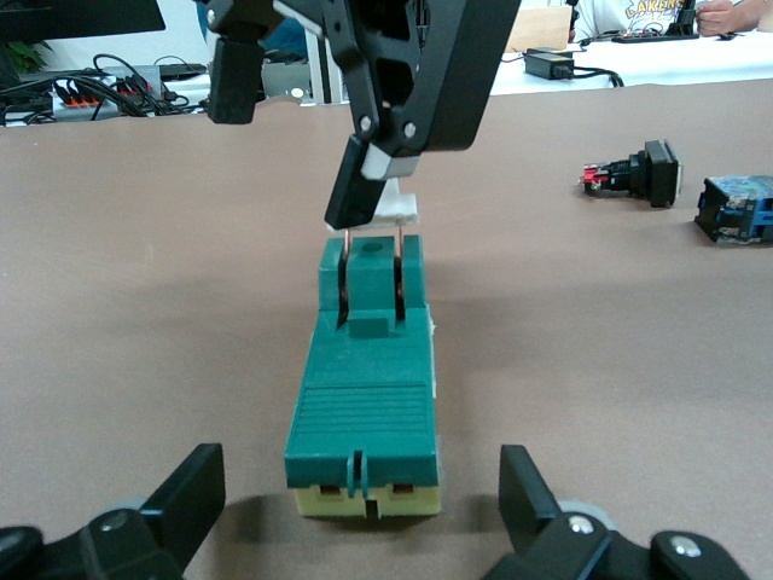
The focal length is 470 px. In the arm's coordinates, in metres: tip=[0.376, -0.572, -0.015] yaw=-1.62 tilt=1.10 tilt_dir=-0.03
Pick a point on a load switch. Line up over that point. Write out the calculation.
Load switch: at (362, 381)
Going straight down, the gripper lands at: (360, 472)
Gap right in the picture ≈ 0.004 m
Gap up in the picture ≈ 0.005 m
Picture right, in the arm's axes = (cos(yaw), sin(yaw)) = (cos(-1.62), sin(-1.62)) = (-0.049, -0.999)
Picture up, in the arm's axes = (-sin(yaw), cos(yaw)) = (0.999, -0.049)
Move = gap right × picture right + gap up × picture up = 0.004 × (-0.049, -0.999) + 0.005 × (0.999, -0.049) = (0.005, -0.004) m
Target = tip + move = (0.376, -0.572) + (0.005, -0.004) = (0.381, -0.576) m
Length of the move = √(0.005² + (-0.004)²) = 0.006 m
Lined up before the move (within 0.02 m)? 0.006 < 0.02, so yes
